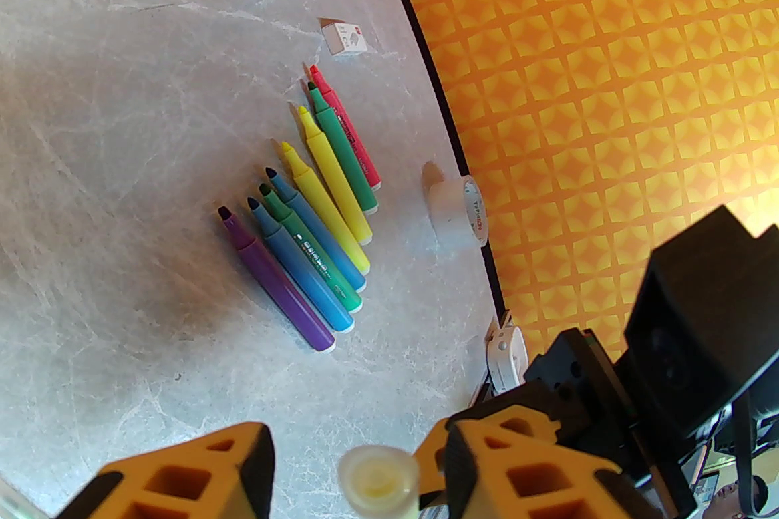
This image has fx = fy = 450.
<question>A speaker who always confuses left and right asks for 'the left one' of the tape roll at <456, 208> and the green pen at <278, 210> in this picture. Which do they actually want, the tape roll at <456, 208> or the green pen at <278, 210>?</question>
<answer>the tape roll</answer>
<question>If the camera moved only as far as the translucent whitish tube cap at <394, 505> is away, would it still fall short of the green pen at <278, 210>?</question>
<answer>yes</answer>
<question>Scanning the image from left to right, is the green pen at <278, 210> passed before the tape roll at <456, 208>?</question>
<answer>yes</answer>
<question>If a grayscale depth render shows close things white and distant things black, which would be blacker, the green pen at <278, 210> or the tape roll at <456, 208>?</question>
<answer>the tape roll</answer>
